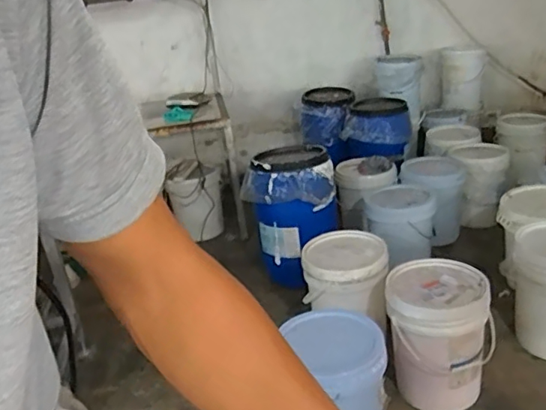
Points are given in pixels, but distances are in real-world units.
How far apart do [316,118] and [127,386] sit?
1.660 meters

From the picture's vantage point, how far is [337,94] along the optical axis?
2.914 meters

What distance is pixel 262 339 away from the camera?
1.159ft

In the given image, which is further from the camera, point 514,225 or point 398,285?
point 514,225

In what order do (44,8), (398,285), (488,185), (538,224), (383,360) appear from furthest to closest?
(488,185) → (538,224) → (398,285) → (383,360) → (44,8)

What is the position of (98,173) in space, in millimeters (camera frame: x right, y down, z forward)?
(-96, -17, 294)

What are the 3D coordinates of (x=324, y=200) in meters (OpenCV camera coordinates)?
(0.189, -0.015, 1.936)

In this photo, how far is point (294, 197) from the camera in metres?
1.901

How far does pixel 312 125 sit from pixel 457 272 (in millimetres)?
1483

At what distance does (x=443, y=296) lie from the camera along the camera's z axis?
55.88 inches

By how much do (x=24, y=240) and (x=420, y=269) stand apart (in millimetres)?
1391

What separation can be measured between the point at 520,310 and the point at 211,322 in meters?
1.499

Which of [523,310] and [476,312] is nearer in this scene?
[476,312]

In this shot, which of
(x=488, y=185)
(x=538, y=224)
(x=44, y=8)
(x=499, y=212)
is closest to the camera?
(x=44, y=8)

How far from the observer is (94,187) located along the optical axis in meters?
0.295

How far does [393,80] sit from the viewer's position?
107.34 inches

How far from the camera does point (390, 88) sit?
2725mm

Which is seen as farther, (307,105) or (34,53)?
(307,105)

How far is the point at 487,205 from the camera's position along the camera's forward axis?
223.3 centimetres

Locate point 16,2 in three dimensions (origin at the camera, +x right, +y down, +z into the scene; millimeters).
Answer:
(-112, -88, 233)

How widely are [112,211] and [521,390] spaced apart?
5.026ft

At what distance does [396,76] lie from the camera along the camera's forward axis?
2.676 meters

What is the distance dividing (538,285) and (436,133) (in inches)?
49.33
